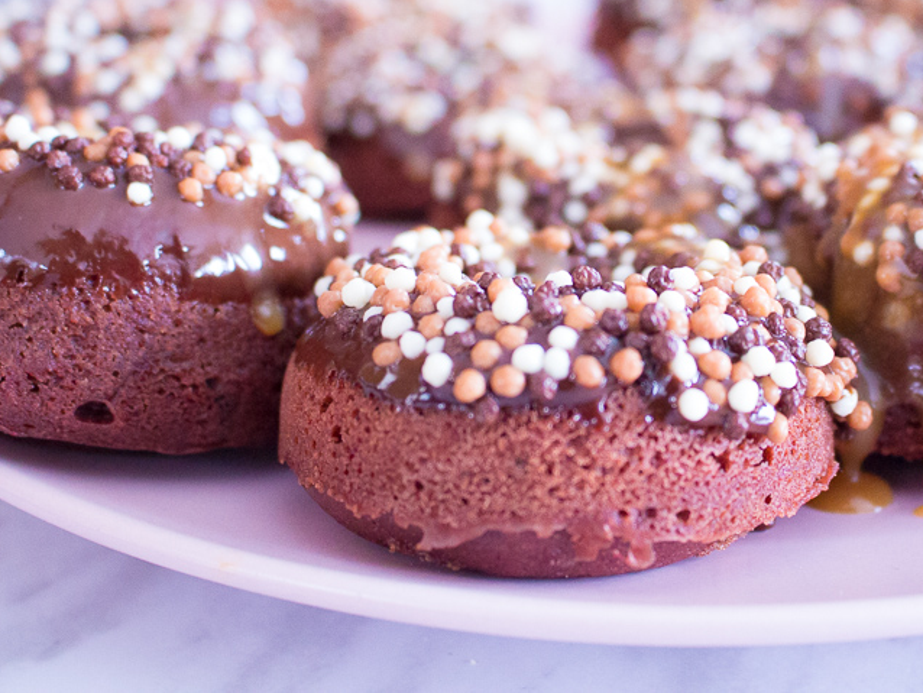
Q1. How much distance separates the camera from the donut at (564, 395)? Answer in a sentence.
A1. The depth of the donut at (564, 395) is 23.2 centimetres.

Q2. How much distance separates the camera from the chocolate glaze at (100, 235)? Answer in a sentence.
A2. The depth of the chocolate glaze at (100, 235) is 25.0 centimetres.

Q3. Could you tell me how long the donut at (564, 395) is in the real world? Answer in a sentence.
A3. Based on the photo, the length of the donut at (564, 395) is estimated at 7.3 centimetres.

Q4. The chocolate glaze at (100, 235) is how far from the donut at (564, 395)? Answer in a sentence.
A4. Measured in 3D, the distance from the donut at (564, 395) to the chocolate glaze at (100, 235) is 6.8 centimetres.

